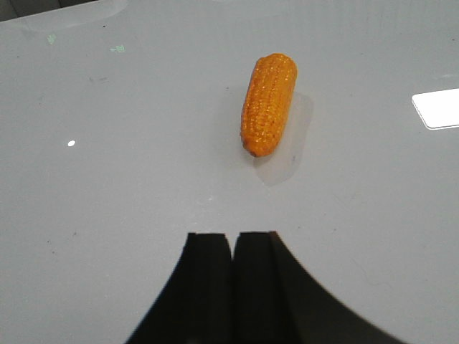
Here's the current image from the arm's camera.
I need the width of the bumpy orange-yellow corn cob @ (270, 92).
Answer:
Looks like 41 millimetres.
